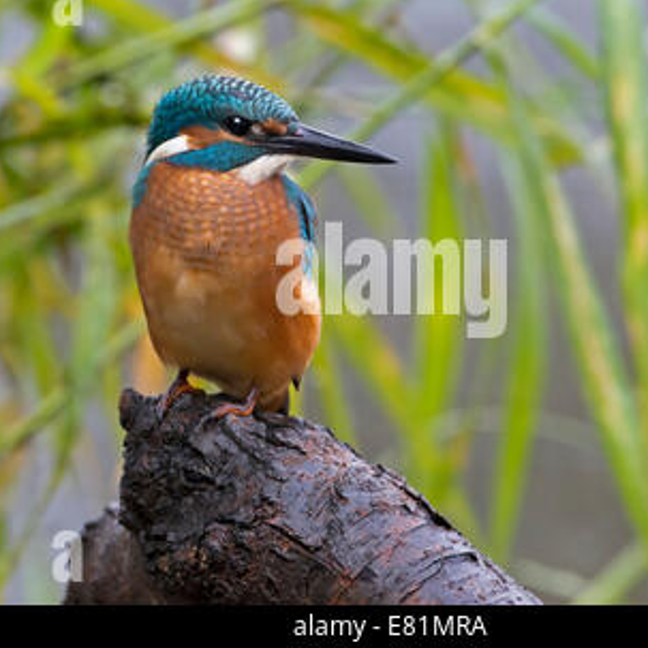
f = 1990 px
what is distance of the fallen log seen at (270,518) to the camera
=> The depth of the fallen log seen at (270,518) is 54.1 centimeters.
